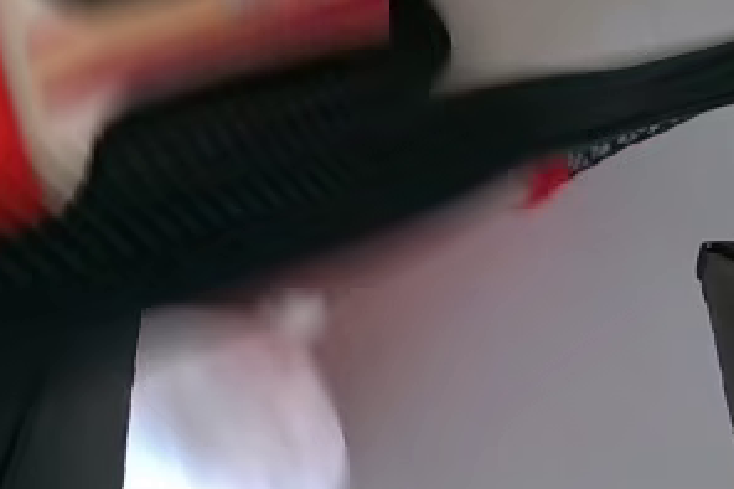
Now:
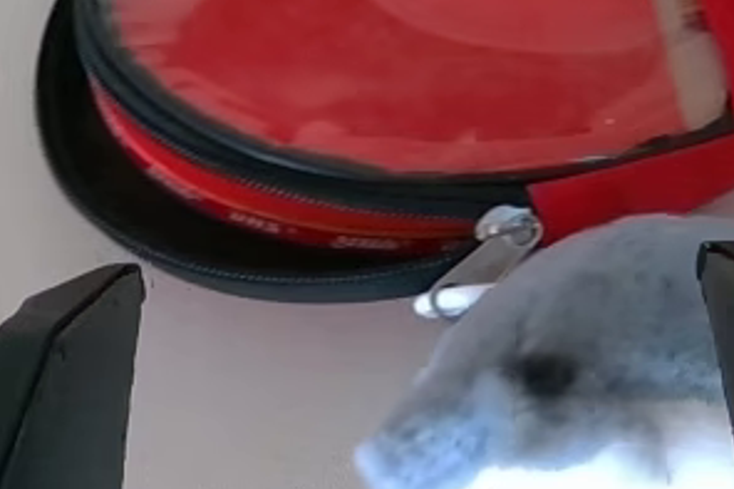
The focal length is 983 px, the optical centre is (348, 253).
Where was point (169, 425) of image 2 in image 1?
out of view
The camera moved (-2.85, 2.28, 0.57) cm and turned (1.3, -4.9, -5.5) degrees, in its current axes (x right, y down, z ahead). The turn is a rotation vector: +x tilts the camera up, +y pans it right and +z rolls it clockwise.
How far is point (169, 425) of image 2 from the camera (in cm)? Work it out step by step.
Match in image 1: out of view, so can't triangulate
Depth by eye ≈ 21.9 cm
